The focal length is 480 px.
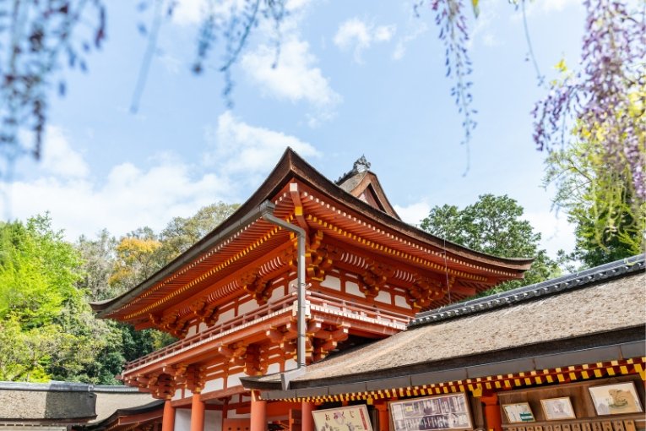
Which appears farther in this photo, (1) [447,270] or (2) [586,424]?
(1) [447,270]

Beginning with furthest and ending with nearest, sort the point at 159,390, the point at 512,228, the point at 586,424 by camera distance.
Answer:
1. the point at 512,228
2. the point at 159,390
3. the point at 586,424

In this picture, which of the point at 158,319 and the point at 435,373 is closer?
the point at 435,373

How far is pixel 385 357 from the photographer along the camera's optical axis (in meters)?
8.88

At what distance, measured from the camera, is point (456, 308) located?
11.2 metres

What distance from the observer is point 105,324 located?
32.5m

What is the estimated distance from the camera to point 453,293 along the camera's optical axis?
15656mm

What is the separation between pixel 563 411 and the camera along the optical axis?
6918 millimetres

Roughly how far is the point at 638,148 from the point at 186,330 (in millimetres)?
16692

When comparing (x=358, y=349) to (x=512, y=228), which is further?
(x=512, y=228)

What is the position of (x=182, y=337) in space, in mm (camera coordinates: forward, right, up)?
(17625, -5103, -4442)

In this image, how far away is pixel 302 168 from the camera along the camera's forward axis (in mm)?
10398

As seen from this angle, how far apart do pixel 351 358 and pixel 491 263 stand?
6.04 m

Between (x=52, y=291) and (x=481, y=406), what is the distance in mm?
26501

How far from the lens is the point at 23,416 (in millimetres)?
17703

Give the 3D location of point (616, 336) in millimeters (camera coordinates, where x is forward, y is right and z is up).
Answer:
(5637, 3422, -1411)

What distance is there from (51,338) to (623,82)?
26.0m

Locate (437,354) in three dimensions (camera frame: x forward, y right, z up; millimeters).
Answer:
(7797, 1850, -2237)

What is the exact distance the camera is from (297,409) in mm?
11180

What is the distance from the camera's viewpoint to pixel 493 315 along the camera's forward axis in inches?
388

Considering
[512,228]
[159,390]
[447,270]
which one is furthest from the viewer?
[512,228]

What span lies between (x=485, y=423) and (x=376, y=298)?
566cm

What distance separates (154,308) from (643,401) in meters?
15.0
